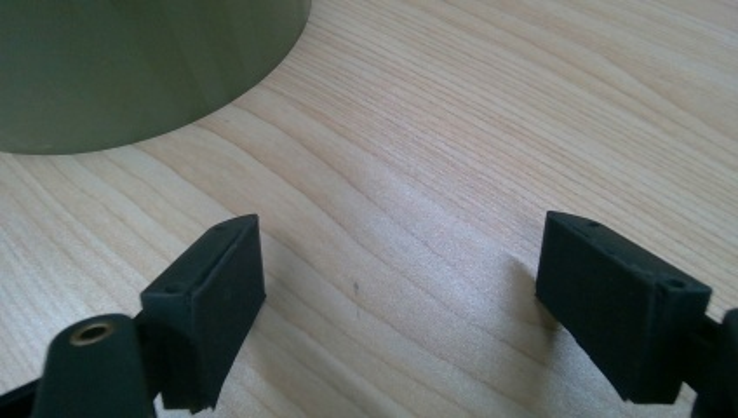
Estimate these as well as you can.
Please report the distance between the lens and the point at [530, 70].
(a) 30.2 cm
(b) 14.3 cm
b
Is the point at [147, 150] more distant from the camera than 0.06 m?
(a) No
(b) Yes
b
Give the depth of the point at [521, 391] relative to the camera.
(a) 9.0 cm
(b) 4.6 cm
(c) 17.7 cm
a
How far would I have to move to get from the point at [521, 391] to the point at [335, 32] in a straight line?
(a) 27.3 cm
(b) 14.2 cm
b
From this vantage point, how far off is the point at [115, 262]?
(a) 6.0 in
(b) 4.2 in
b
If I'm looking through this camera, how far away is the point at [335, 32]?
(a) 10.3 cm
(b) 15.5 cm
b
